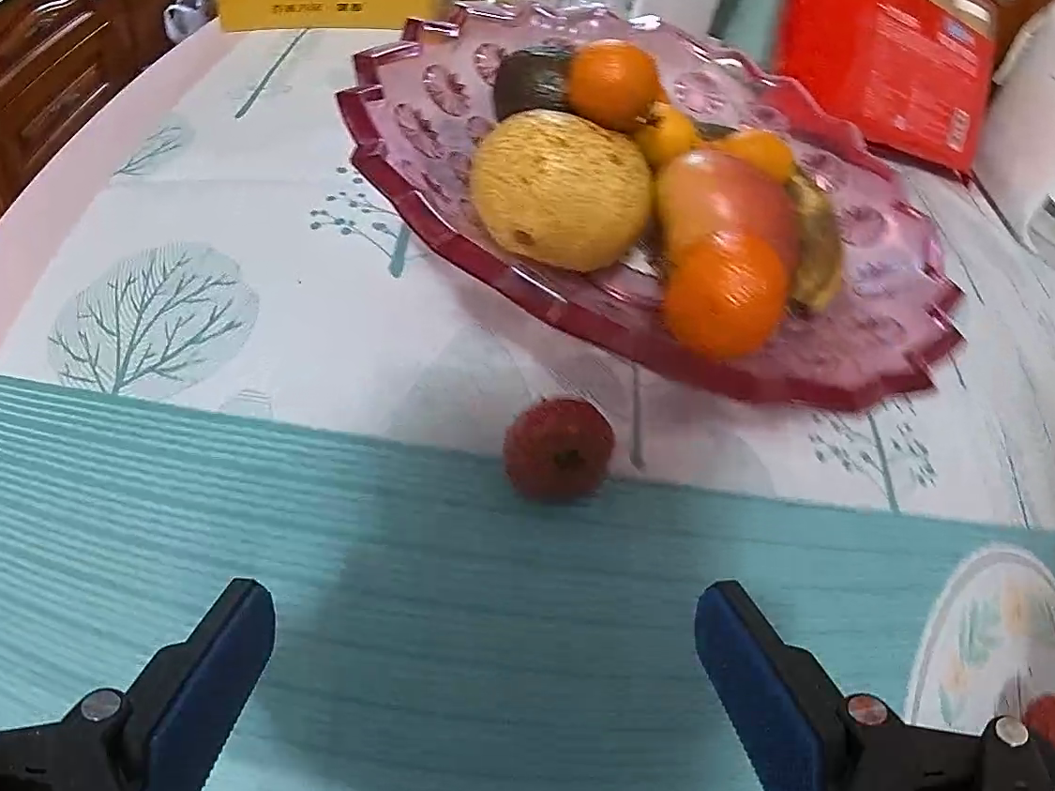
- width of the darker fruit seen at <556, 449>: 34 mm.
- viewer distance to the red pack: 299 mm.
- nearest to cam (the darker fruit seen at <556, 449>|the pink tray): The darker fruit.
